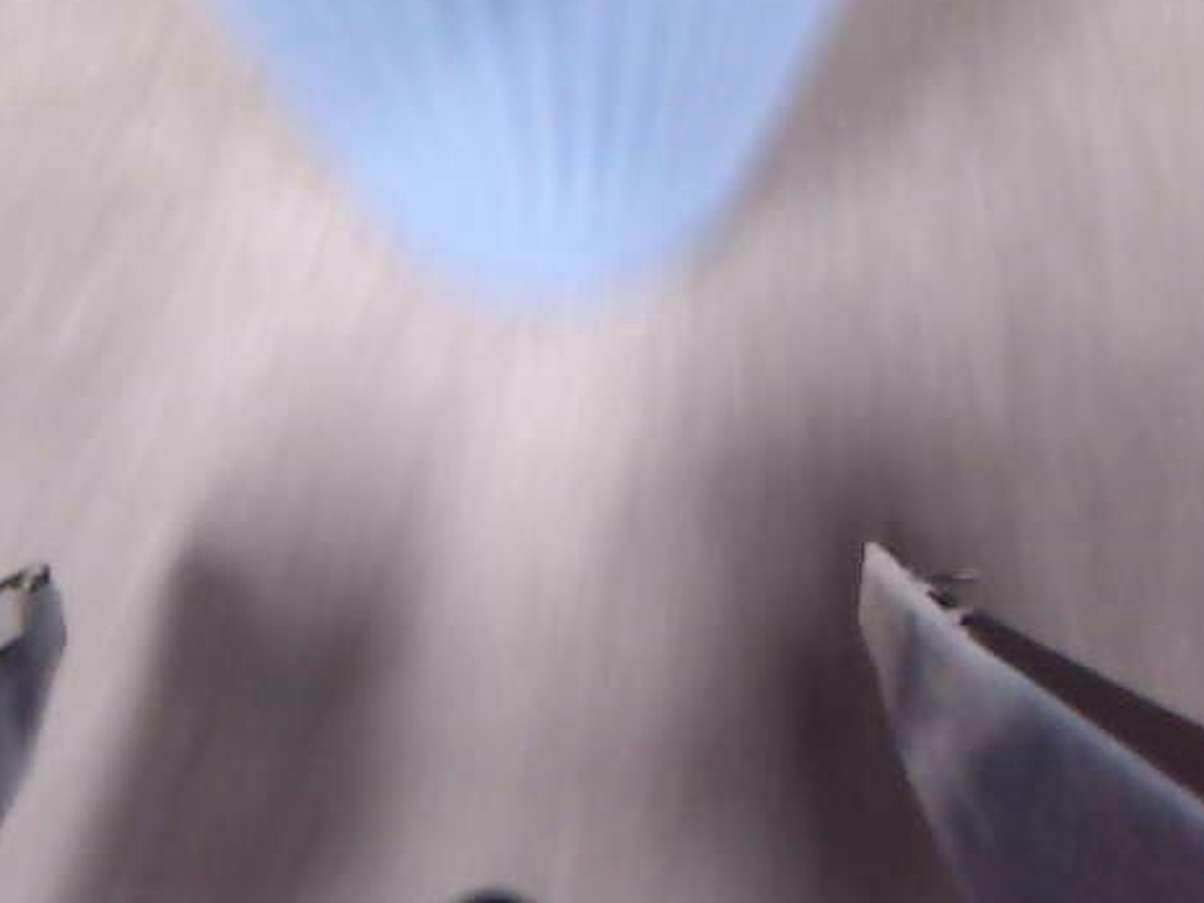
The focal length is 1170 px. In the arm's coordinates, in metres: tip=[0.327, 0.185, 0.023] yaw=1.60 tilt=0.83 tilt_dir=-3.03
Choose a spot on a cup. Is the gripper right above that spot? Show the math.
Cup: at (520, 1)
Spot straight below the gripper: (481, 625)
Error right in the picture ≈ 0.009 m
Error up in the picture ≈ 0.027 m
Picture right, in the arm's axes = (cos(yaw), sin(yaw)) = (cos(1.60), sin(1.60)) = (-0.029, 1.000)
Picture up, in the arm's axes = (-sin(yaw), cos(yaw)) = (-1.000, -0.029)
Move = error right · picture right + error up · picture up = 0.009 · (-0.029, 1.000) + 0.027 · (-1.000, -0.029) = (-0.027, 0.008) m
Goal = tip + move = (0.327, 0.185) + (-0.027, 0.008) = (0.300, 0.193) m
Distance to move = √((-0.027)² + 0.008²) = 0.028 m
Lined up (within 0.02 m)? 0.028 ≥ 0.02, so no
